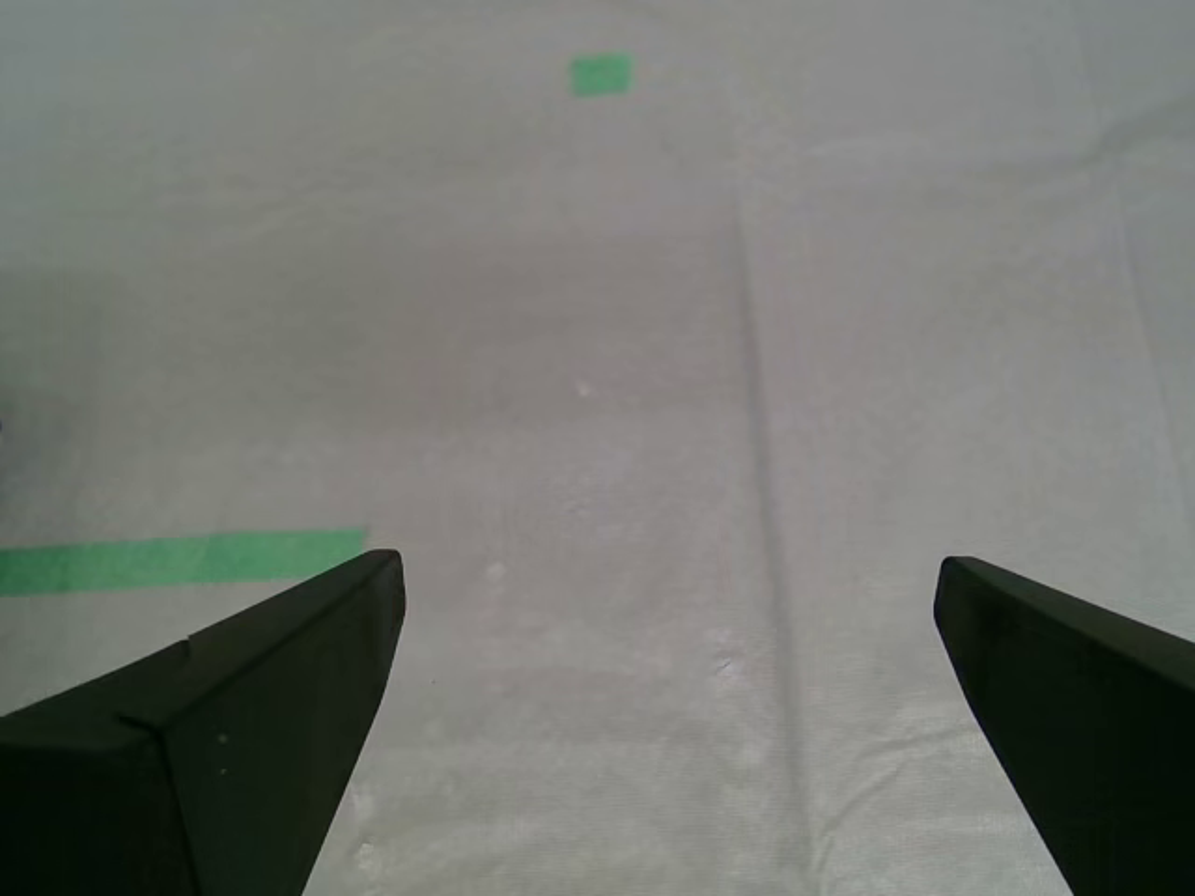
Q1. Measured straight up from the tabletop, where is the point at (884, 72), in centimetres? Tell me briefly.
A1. It's 0.0cm up.

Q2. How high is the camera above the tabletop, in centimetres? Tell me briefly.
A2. The camera is at 28.6cm.

